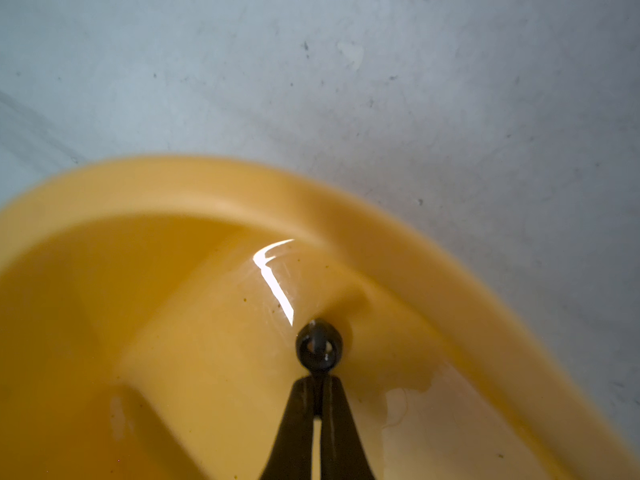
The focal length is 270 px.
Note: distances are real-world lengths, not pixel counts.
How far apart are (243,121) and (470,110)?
0.070m

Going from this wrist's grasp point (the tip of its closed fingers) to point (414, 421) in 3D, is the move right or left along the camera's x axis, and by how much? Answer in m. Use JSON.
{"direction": "right", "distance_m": 0.033}

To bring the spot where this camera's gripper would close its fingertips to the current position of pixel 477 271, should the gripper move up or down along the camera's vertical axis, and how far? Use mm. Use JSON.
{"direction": "up", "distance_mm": 41}

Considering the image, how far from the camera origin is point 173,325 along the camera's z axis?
105 mm

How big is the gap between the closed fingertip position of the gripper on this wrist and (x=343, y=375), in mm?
10

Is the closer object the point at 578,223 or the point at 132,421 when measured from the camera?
the point at 578,223

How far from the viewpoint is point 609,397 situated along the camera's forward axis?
84 millimetres

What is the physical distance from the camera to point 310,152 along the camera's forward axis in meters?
0.087

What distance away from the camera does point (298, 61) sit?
0.083 m

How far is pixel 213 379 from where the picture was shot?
0.107 meters

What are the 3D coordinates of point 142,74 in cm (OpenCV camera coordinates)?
(-6.1, -5.3, 9.2)

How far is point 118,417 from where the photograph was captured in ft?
0.379

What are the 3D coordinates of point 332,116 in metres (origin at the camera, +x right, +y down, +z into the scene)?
(0.004, -0.036, 0.084)

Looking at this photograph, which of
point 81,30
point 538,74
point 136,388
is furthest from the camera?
point 136,388

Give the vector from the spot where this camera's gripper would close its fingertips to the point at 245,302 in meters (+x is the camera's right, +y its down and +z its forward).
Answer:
(-0.028, -0.029, 0.004)

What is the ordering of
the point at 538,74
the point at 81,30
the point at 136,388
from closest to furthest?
the point at 538,74 → the point at 81,30 → the point at 136,388

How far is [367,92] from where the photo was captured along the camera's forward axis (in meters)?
0.081

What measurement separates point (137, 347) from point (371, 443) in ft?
0.324

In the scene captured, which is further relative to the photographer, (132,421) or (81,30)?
(132,421)

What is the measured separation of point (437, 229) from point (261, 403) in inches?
3.52

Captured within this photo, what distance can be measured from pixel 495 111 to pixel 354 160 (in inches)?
1.62

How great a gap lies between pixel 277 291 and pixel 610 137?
106 millimetres

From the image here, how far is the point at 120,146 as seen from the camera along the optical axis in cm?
9.7

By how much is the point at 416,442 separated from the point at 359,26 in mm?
130

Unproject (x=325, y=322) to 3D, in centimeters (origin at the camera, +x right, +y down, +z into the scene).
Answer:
(0.2, 2.7, 9.4)

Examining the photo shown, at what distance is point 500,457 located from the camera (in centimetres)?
9.3
